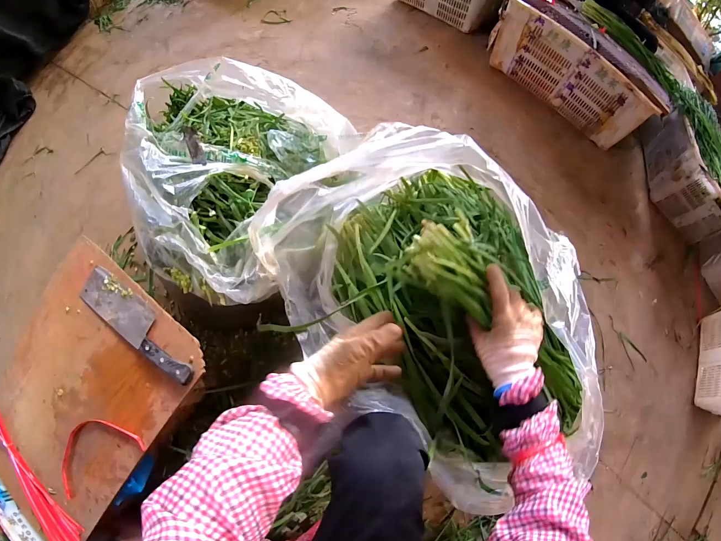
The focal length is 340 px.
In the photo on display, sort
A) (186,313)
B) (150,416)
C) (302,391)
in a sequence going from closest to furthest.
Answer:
(302,391), (150,416), (186,313)

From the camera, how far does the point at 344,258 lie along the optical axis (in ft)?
1.712

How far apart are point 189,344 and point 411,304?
33.4cm

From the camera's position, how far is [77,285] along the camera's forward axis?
1.428 ft

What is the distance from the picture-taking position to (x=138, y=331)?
0.425 m

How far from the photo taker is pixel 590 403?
15.20 inches

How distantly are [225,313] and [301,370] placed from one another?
0.434 m

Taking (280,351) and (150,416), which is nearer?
(150,416)

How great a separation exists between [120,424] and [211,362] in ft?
1.033

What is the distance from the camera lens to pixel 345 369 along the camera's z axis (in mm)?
348

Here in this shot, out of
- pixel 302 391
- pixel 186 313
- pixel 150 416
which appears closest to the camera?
pixel 302 391

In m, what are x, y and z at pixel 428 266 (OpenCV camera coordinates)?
(0.084, -0.005, 0.417)

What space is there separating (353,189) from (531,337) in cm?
30.7

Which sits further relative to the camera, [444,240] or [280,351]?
[280,351]

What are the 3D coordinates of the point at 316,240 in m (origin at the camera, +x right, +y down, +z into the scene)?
(-0.069, -0.049, 0.537)

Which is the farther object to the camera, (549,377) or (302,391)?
(549,377)

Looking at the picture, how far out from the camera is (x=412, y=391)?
1.573 ft

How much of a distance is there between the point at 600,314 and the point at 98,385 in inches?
49.03

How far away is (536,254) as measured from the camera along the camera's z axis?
0.418 metres

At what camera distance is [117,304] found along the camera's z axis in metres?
0.434

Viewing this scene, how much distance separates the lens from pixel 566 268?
0.451 metres

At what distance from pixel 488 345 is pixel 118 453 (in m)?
0.572

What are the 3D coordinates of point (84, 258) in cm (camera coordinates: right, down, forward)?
(-48.3, -2.9, 45.0)
